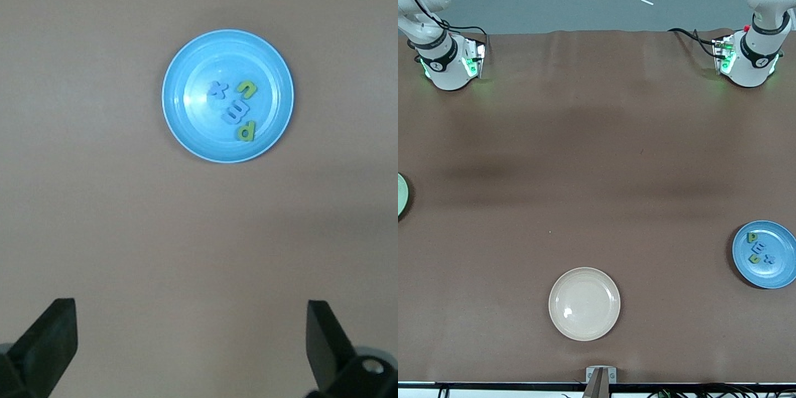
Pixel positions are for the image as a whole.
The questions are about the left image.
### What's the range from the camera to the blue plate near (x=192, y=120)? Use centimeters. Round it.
That's 61 centimeters.

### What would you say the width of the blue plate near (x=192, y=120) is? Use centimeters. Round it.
About 20 centimeters, judging by the image.

